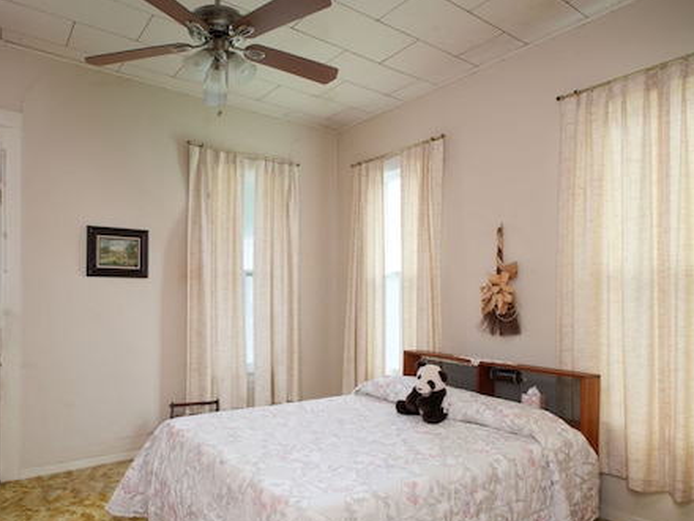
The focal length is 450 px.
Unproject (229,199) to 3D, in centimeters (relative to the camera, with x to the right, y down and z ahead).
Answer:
(-110, -55, 415)

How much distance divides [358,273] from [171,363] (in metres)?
1.97

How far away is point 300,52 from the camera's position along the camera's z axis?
11.2 feet

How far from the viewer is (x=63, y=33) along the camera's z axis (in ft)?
10.00

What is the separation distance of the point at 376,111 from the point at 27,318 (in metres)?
3.52

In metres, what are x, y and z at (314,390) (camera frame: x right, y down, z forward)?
(-0.37, 1.41, 4.81)

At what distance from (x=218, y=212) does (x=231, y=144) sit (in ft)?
2.28

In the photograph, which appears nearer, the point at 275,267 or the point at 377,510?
the point at 377,510

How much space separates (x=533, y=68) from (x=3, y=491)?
4.70 metres

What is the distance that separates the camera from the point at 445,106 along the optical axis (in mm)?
3969

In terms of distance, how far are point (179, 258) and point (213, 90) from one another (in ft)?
6.34

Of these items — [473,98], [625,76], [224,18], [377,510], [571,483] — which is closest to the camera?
[377,510]

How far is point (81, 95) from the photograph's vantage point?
3479mm

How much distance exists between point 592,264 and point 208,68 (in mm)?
2513

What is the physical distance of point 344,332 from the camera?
4.65 m

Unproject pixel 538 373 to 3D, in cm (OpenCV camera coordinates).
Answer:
(121, 74, 302)

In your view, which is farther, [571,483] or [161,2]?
[571,483]

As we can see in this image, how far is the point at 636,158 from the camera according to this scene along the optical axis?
288cm

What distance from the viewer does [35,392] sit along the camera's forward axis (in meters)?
3.13

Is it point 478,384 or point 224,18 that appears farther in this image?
point 478,384

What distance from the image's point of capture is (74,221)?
3392mm

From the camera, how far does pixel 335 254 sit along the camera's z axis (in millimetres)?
5014

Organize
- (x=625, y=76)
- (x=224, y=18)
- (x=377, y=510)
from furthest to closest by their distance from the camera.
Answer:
(x=625, y=76) > (x=224, y=18) > (x=377, y=510)
